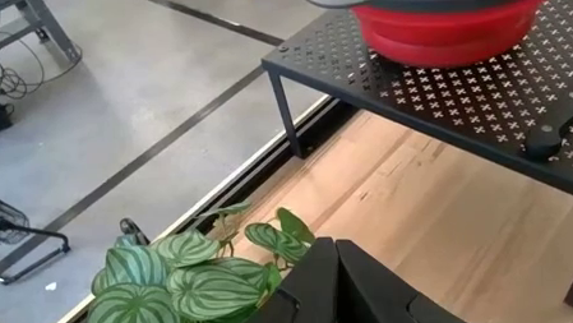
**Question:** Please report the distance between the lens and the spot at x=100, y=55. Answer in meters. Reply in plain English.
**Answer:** From the viewpoint of this photo, the spot at x=100, y=55 is 2.871 m away.

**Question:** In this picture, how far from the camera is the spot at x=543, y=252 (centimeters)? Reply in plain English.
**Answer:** From where the picture was taken, the spot at x=543, y=252 is about 35.0 cm away.

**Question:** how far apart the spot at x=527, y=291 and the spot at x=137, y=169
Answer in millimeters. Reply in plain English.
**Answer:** The real-world distance between the spot at x=527, y=291 and the spot at x=137, y=169 is approximately 1838 mm.

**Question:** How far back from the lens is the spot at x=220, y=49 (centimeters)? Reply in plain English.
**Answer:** The estimated depth of the spot at x=220, y=49 from the camera is 255.9 cm.

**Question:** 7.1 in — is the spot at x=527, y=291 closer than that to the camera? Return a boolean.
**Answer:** False

